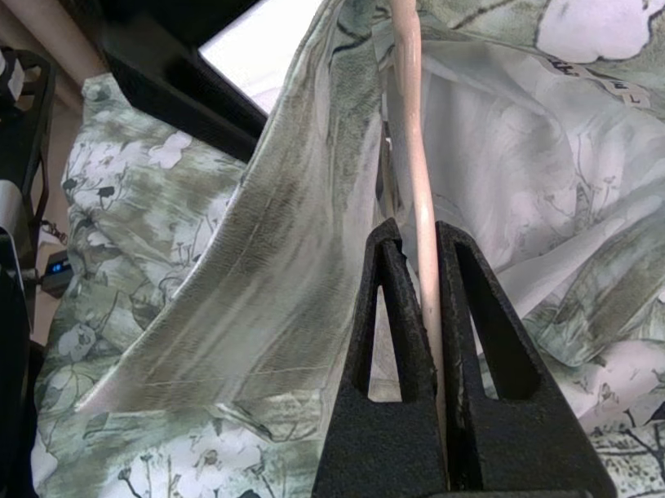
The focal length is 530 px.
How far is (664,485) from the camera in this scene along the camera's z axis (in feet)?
0.69

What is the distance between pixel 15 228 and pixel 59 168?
92 mm

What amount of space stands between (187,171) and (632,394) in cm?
35.4

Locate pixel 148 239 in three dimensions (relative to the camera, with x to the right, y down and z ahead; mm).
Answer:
(-136, -7, 409)

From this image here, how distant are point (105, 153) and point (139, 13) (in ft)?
1.19

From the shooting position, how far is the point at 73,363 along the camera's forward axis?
0.38 metres

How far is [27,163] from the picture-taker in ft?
1.69

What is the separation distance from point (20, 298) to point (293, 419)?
30.1 centimetres

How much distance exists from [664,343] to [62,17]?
4.654ft

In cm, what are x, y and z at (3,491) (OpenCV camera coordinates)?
(-22.9, 17.0, 38.7)

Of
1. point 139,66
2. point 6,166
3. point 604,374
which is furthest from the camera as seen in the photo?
point 6,166

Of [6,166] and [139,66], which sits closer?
[139,66]

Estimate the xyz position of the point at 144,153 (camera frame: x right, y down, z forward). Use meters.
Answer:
(-0.160, -0.082, 0.471)

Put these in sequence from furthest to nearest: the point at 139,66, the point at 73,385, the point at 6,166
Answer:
the point at 6,166
the point at 73,385
the point at 139,66

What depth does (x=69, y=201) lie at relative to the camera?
49.4cm

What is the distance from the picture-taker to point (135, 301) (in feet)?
1.26

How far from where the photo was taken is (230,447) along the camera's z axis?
289 mm

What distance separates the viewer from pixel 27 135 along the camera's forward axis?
536 millimetres

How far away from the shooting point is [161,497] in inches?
11.43

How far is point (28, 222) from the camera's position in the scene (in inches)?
19.59

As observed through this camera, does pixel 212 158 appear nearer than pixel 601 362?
No

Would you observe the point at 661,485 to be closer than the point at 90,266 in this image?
Yes

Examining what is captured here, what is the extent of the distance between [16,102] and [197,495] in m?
0.47
